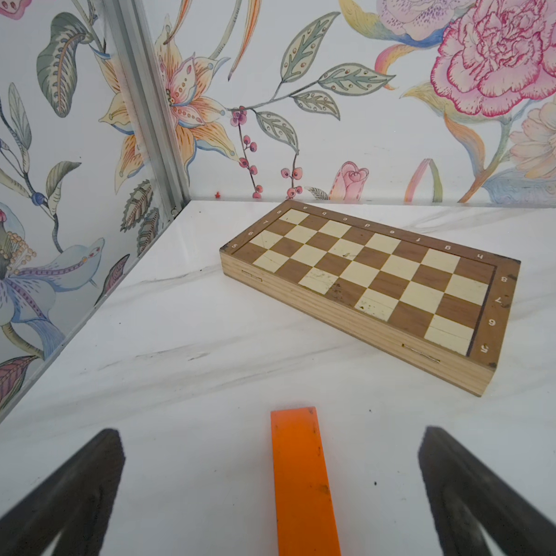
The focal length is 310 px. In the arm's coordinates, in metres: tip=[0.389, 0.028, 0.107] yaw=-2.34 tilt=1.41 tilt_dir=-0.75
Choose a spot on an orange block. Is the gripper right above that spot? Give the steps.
Orange block: at (300, 480)
Going straight down, the gripper lands at: (288, 543)
Offset right in the picture: about 0.007 m
Offset up in the picture: about 0.024 m
Picture right, in the arm's axes = (cos(yaw), sin(yaw)) = (cos(-2.34), sin(-2.34)) = (-0.696, -0.718)
Picture up, in the arm's axes = (-sin(yaw), cos(yaw)) = (0.718, -0.696)
Move = offset right * picture right + offset up * picture up = 0.007 * (-0.696, -0.718) + 0.024 * (0.718, -0.696) = (0.012, -0.022) m
Goal = tip + move = (0.389, 0.028) + (0.012, -0.022) = (0.401, 0.006) m
Length of the move = sqrt(0.012^2 + (-0.022)^2) = 0.025 m
Lined up (within 0.02 m)? 0.025 >= 0.02, so no
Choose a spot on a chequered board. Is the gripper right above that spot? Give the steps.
Chequered board: at (367, 280)
Going straight down, the gripper lands at: (288, 543)
Offset right in the picture: about 0.073 m
Offset up in the picture: about 0.157 m
Picture right, in the arm's axes = (cos(yaw), sin(yaw)) = (cos(-2.34), sin(-2.34)) = (-0.696, -0.718)
Picture up, in the arm's axes = (-sin(yaw), cos(yaw)) = (0.718, -0.696)
Move = offset right * picture right + offset up * picture up = 0.073 * (-0.696, -0.718) + 0.157 * (0.718, -0.696) = (0.062, -0.162) m
Goal = tip + move = (0.389, 0.028) + (0.062, -0.162) = (0.451, -0.134) m
Length of the move = sqrt(0.062^2 + (-0.162)^2) = 0.173 m
Lined up (within 0.02 m)? 0.173 >= 0.02, so no
